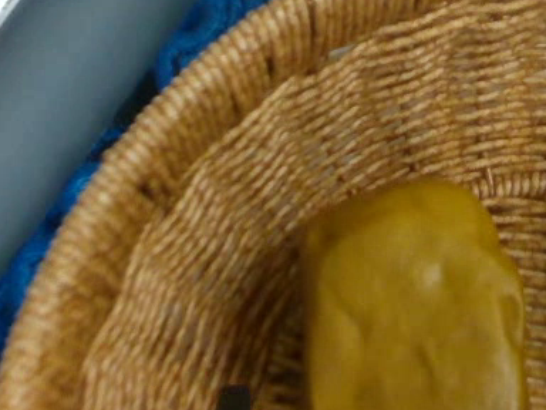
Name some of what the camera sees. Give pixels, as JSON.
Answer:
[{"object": "yellow-brown vegetable", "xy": [424, 358]}]

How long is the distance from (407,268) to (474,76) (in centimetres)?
6.1

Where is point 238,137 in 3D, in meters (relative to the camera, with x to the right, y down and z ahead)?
(-0.009, -0.017, 0.215)

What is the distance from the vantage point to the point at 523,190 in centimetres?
24.0

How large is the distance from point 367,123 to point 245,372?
0.244 ft

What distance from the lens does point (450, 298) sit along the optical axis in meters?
0.194

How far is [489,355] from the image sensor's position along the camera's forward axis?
189 mm

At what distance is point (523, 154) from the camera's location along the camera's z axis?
0.237 m

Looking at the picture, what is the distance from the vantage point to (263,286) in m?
0.231

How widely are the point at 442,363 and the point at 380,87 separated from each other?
7.4cm

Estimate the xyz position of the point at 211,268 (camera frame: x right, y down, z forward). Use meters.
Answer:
(-0.016, 0.016, 0.222)

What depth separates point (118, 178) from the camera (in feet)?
0.633

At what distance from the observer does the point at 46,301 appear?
185mm

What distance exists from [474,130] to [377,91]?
31 mm

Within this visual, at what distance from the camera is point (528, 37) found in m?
0.222
